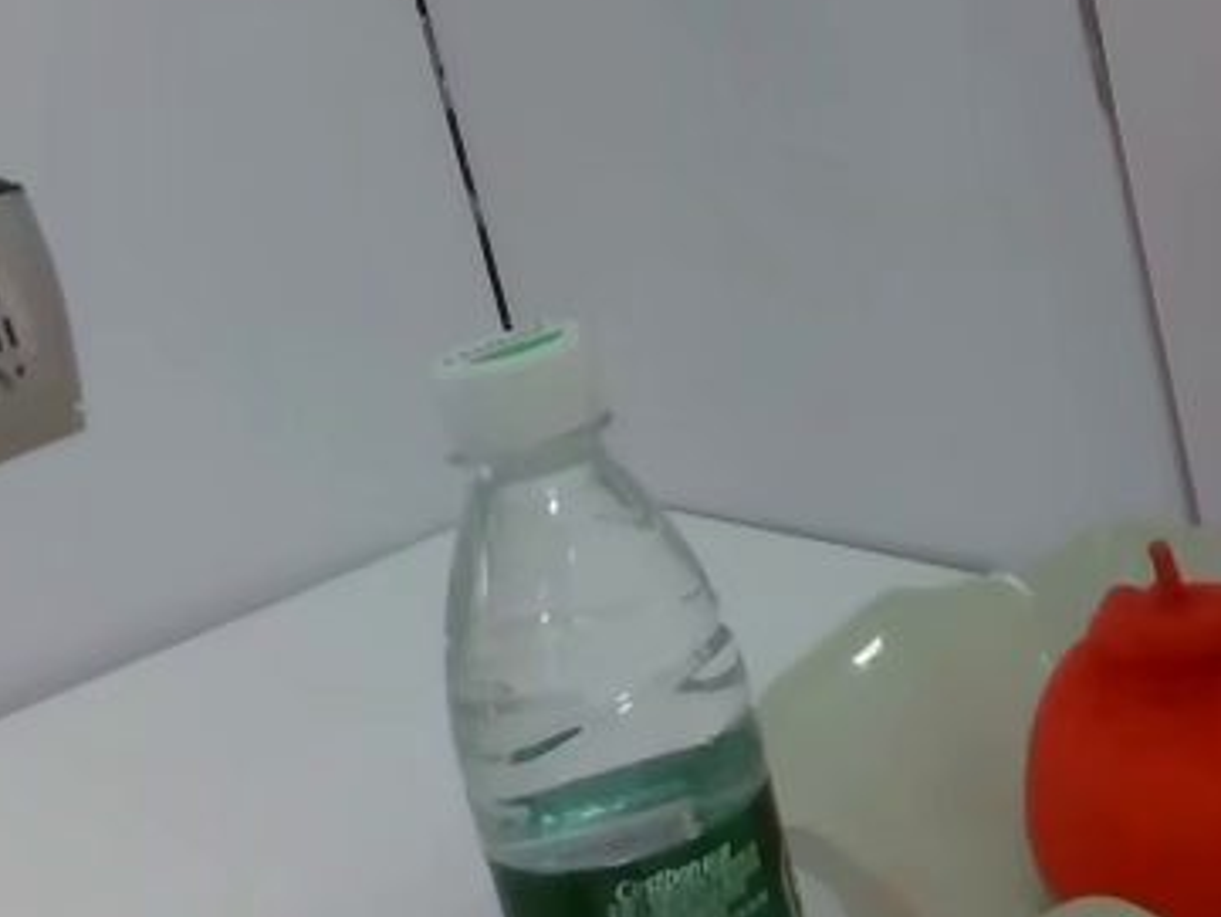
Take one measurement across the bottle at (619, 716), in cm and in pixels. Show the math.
True span: about 5.8 cm
Opposite edges: (461, 754), (750, 685)
Apparent span = sqrt((750 - 461)^2 + (754 - 685)^2) = 297 px
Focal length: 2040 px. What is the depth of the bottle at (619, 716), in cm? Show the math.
Distance from the camera = focal length * true span / apparent span = 2040 * 5.8 / 297 = 39.8 cm
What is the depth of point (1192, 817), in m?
0.448
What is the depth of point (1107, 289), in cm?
63.5
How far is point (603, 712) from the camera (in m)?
0.388
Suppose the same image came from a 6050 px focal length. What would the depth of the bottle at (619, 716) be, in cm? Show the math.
Distance from the camera = focal length * true span / apparent span = 6050 * 5.8 / 297 = 118.1 cm
